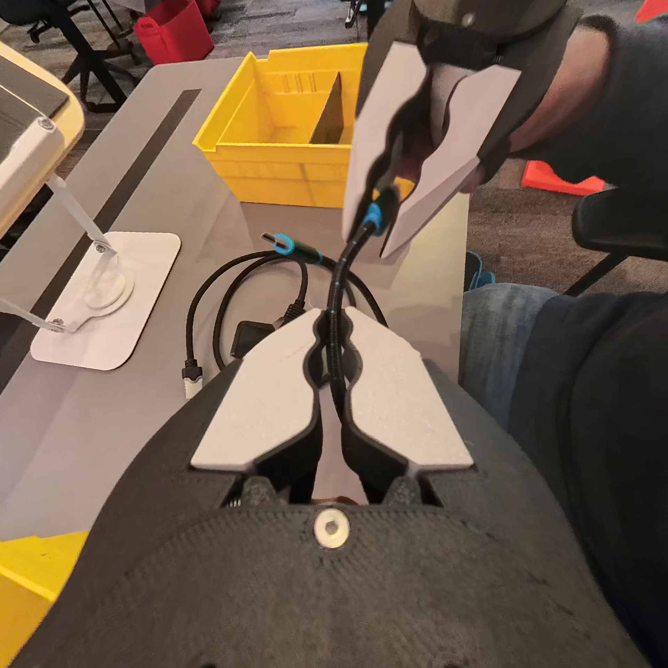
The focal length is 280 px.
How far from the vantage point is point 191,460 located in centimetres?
6.4

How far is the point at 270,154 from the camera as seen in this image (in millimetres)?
349

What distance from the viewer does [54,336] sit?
0.399 m

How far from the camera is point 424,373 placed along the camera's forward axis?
0.088m

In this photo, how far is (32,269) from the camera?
0.469 m

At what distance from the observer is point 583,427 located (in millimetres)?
224

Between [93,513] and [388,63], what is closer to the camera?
[388,63]

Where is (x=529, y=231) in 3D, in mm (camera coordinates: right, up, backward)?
(810, 423, -1162)

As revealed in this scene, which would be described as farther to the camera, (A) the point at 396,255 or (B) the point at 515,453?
(A) the point at 396,255

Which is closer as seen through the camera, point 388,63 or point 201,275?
point 388,63

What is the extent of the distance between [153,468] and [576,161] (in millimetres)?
317

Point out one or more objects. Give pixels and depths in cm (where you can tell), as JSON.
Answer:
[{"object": "silver plug", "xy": [191, 378], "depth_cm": 32.4}, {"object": "black braided HDMI cable", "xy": [334, 289]}, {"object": "grey table", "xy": [108, 415], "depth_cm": 34.2}, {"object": "yellow bin", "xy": [275, 162], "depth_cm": 36.1}]

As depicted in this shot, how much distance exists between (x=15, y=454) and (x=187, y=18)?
2.966 m

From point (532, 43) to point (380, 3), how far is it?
5.944 ft

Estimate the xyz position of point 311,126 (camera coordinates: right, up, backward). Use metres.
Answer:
(-0.040, 0.370, -0.500)

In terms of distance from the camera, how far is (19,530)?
304mm

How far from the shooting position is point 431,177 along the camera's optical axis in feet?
0.466

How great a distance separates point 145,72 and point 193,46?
0.489 m
